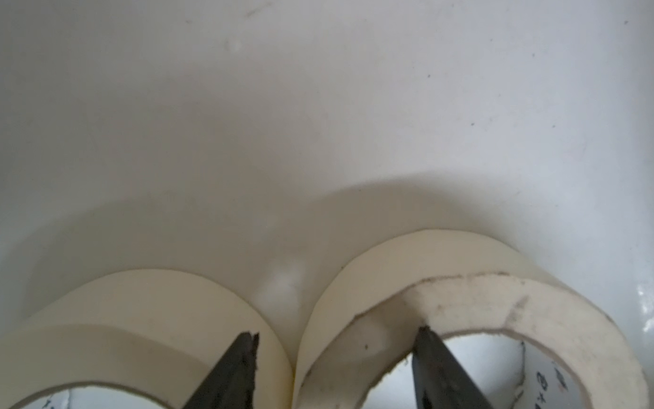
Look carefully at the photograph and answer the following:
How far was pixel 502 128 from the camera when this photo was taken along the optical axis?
11.1cm

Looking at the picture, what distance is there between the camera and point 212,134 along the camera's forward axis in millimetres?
117

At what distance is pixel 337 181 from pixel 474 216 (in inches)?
2.13

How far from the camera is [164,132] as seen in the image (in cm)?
11.7

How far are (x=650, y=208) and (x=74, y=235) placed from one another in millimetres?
220

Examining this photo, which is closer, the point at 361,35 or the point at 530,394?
the point at 361,35

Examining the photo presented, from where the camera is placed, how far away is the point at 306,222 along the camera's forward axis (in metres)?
0.125

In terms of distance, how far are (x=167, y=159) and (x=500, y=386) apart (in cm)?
16.1

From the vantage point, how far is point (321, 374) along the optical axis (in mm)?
98

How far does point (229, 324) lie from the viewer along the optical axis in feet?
0.383

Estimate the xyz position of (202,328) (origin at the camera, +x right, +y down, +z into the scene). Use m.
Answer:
(-0.039, 0.036, 0.107)

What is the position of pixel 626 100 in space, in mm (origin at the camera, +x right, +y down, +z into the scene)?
(108, -35, 107)

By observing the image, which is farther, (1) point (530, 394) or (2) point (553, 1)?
(1) point (530, 394)

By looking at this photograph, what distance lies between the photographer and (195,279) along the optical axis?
126mm

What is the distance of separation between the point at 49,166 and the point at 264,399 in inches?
4.34

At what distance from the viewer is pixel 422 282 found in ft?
0.302

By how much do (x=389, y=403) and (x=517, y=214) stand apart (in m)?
0.093

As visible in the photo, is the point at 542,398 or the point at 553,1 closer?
the point at 553,1

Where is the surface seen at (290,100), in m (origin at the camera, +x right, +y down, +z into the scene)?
(-0.013, -0.036, 0.113)

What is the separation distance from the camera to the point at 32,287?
13.4cm

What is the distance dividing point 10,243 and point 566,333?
0.197 meters
